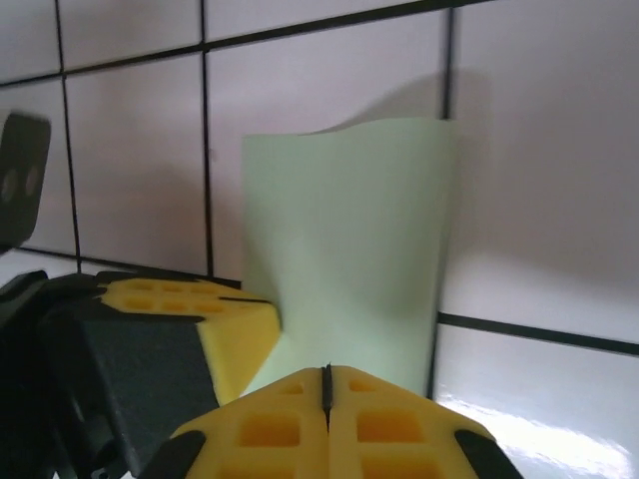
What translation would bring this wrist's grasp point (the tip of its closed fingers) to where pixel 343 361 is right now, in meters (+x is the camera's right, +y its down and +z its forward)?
(0.008, 0.012, 0.061)

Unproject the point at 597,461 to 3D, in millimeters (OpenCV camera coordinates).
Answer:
(84, 66, 118)

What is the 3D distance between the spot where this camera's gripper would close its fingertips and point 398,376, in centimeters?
5.9

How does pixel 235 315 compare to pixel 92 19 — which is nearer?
pixel 235 315

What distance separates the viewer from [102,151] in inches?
7.96

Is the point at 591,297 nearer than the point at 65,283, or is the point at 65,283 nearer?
the point at 591,297

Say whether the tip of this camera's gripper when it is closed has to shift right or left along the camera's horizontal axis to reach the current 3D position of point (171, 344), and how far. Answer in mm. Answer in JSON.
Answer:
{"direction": "left", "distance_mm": 49}

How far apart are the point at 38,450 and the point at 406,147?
5.72 inches

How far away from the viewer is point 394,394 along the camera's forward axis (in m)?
0.075

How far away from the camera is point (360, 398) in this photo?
0.074m

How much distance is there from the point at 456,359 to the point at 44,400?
13.1cm

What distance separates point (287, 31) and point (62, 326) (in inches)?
4.96

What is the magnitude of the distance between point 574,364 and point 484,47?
99mm

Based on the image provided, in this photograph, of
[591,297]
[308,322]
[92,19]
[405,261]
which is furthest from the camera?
[92,19]

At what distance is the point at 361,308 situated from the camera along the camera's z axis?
0.147 m

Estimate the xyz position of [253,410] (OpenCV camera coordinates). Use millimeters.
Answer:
(-12, 30, 70)

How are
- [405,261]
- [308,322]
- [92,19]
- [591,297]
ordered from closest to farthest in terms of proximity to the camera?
[591,297] → [405,261] → [308,322] → [92,19]

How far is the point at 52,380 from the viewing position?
12.0cm

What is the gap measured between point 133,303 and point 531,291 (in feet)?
0.426

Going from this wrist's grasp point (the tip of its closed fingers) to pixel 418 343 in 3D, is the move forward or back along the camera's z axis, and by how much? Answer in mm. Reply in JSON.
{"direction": "forward", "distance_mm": 46}

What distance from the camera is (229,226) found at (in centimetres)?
17.0

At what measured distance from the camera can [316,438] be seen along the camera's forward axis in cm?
6.1

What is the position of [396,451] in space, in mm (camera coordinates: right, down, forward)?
(11, 31, 58)

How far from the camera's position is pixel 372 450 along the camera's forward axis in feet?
0.191

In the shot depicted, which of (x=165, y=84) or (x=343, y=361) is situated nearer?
(x=343, y=361)

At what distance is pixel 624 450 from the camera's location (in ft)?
0.376
